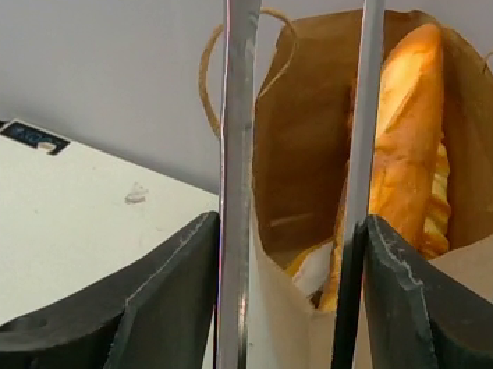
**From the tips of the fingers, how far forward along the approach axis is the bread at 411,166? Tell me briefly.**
18.0 centimeters from the fingertips.

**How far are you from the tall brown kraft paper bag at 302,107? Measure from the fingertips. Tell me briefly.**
Approximately 36.7 centimeters.

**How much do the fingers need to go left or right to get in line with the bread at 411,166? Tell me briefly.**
7.9 centimeters right.

